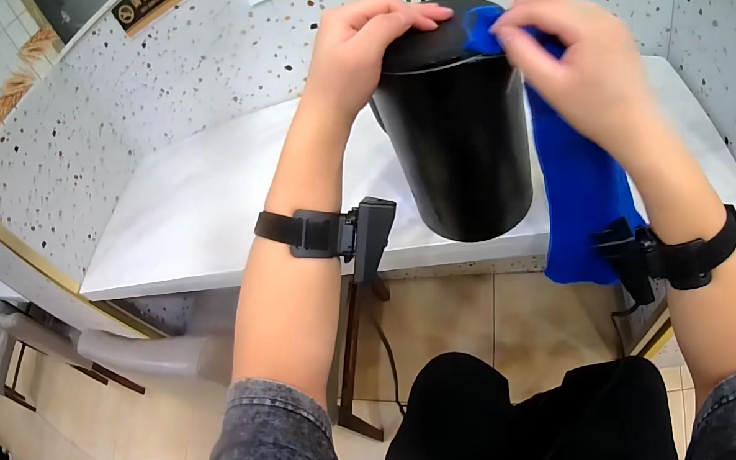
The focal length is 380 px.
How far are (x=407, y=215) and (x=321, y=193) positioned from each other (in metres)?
0.20

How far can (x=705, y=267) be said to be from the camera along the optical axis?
0.18 metres

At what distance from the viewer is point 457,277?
1.29 m

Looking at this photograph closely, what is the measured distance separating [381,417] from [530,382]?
1.668 feet

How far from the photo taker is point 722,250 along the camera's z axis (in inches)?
6.74

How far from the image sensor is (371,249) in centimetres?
31.4

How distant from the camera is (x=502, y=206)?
0.39m

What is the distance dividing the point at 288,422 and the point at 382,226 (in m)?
0.17

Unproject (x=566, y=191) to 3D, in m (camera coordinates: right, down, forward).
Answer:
(0.167, -0.036, 0.295)

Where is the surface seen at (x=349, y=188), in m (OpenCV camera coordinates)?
(-0.025, -0.055, 0.499)

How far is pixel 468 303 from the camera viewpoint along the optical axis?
122.4 centimetres

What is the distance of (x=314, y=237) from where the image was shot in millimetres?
284

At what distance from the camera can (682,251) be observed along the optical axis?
19.3 cm

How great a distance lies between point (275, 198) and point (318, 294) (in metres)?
0.08

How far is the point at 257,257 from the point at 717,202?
0.34m

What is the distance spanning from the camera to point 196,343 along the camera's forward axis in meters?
0.55

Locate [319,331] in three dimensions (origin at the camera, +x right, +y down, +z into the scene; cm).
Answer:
(-4.0, 8.0, 29.8)
